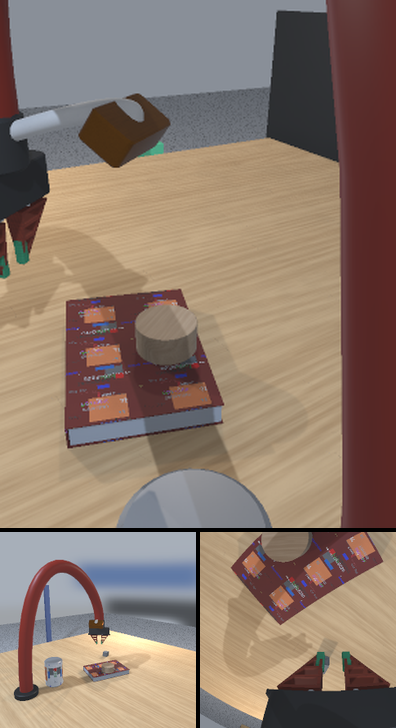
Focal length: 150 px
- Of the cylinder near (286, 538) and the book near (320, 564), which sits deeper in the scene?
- the book
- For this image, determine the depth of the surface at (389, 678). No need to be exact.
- 32 centimetres
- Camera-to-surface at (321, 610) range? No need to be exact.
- 26 centimetres
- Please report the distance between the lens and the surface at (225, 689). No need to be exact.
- 49 centimetres
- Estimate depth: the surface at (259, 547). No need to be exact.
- 20 centimetres
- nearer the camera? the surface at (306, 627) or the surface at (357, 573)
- the surface at (357, 573)
